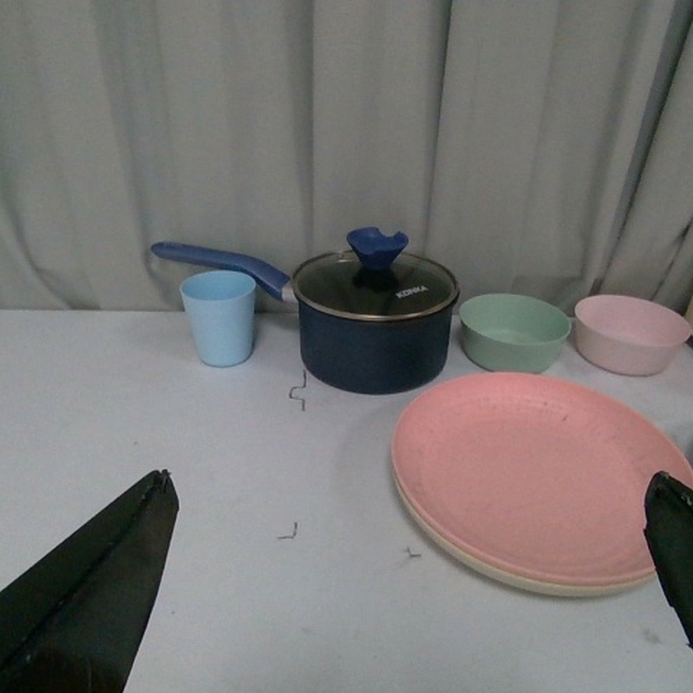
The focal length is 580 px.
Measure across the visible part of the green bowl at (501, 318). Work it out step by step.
True size ~ 10.9 cm
Opposite edges: (462, 329), (566, 336)
Size in pixels = sqrt((566 - 462)**2 + (336 - 329)**2) = 104 px
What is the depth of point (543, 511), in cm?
42.9
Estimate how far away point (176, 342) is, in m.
0.648
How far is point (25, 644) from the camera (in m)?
0.063
